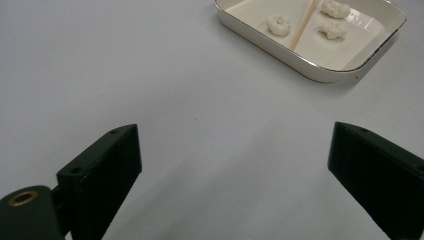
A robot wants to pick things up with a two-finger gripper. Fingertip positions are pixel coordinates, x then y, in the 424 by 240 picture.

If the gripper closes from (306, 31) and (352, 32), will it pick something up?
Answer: Yes

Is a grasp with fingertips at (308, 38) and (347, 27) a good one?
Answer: Yes

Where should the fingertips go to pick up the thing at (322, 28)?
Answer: [[307, 25], [354, 42]]

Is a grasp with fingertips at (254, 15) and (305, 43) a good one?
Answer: Yes

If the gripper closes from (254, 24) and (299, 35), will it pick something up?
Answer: Yes

